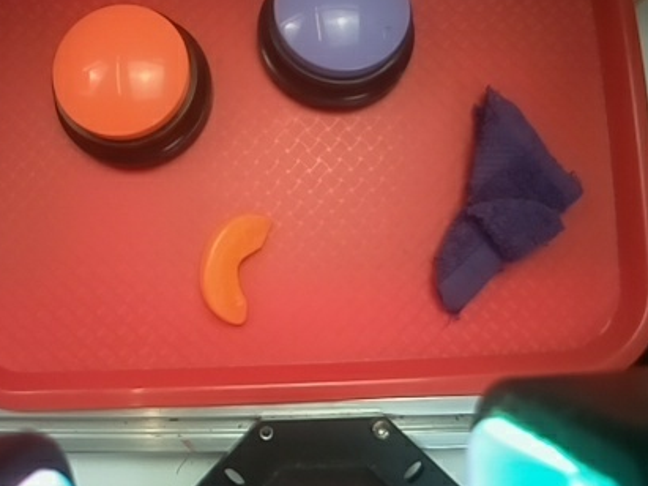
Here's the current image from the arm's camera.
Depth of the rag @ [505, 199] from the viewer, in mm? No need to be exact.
The camera is 278 mm from the rag @ [505, 199].
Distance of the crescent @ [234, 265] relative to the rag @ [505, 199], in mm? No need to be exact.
It comes to 146 mm.
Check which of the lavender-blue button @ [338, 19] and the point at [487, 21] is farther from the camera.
The point at [487, 21].
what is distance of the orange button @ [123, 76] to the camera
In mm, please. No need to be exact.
Depth: 249 mm.
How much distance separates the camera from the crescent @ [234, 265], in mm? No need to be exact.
278 mm.
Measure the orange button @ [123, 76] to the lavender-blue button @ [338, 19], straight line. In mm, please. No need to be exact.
approx 110 mm
